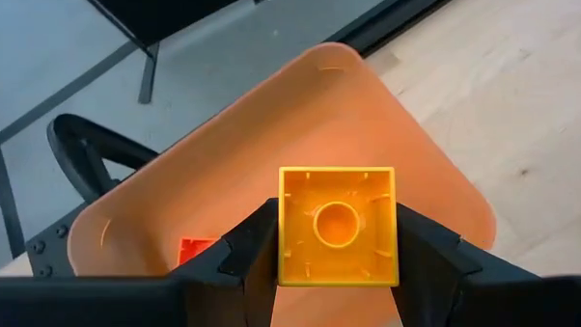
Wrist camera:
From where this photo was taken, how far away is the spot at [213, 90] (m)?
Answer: 1.28
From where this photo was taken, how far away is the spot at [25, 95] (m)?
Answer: 1.55
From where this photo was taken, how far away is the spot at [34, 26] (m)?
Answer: 1.66
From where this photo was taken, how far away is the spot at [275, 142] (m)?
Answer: 0.22
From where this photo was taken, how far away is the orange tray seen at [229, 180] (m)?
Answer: 0.22
